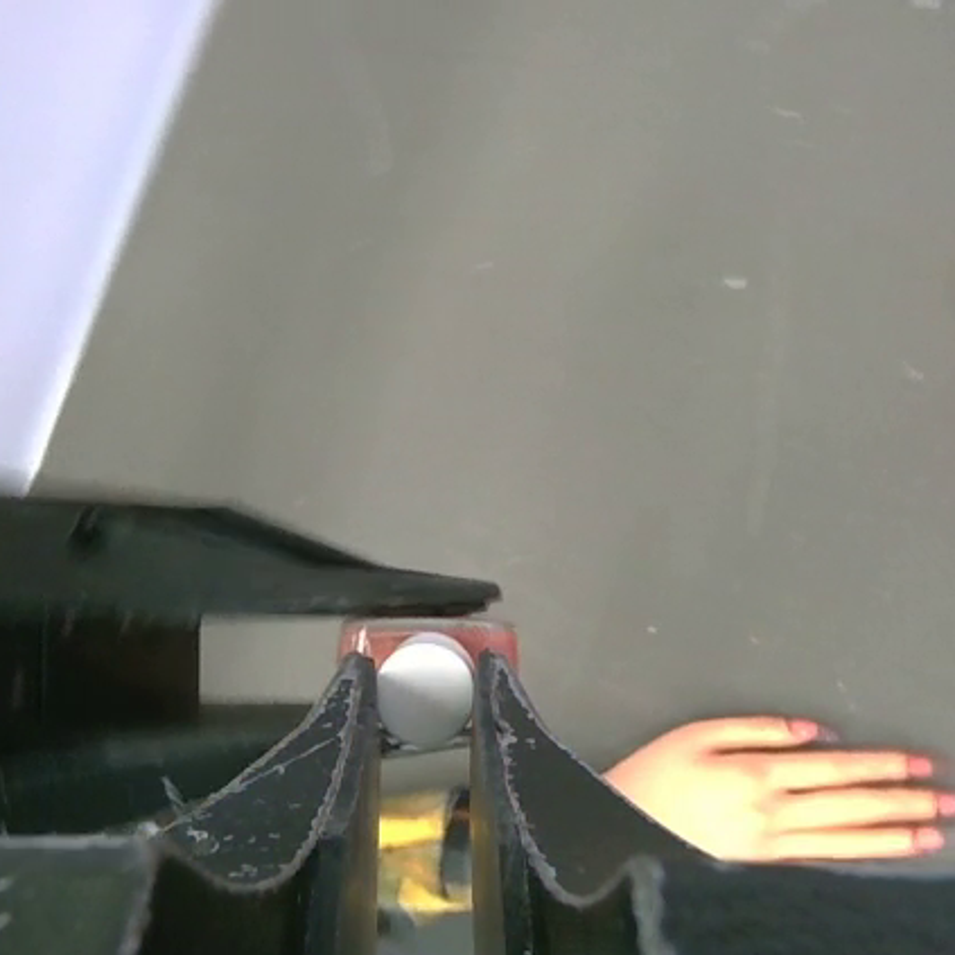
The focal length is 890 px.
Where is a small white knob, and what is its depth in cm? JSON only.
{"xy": [425, 678], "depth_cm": 13.0}
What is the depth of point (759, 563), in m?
0.50
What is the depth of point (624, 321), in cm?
55.3
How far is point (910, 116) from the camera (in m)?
0.49
